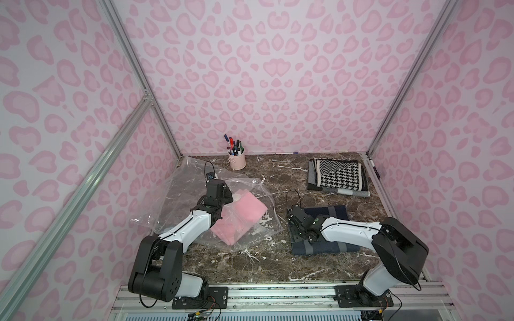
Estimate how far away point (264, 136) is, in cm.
117.9
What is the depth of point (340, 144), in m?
1.22
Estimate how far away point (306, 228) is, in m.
0.69
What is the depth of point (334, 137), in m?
1.19
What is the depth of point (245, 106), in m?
1.04
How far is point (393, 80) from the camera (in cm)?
92.8
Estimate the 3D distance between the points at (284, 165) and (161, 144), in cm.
69.7
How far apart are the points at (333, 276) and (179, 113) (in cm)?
105.6
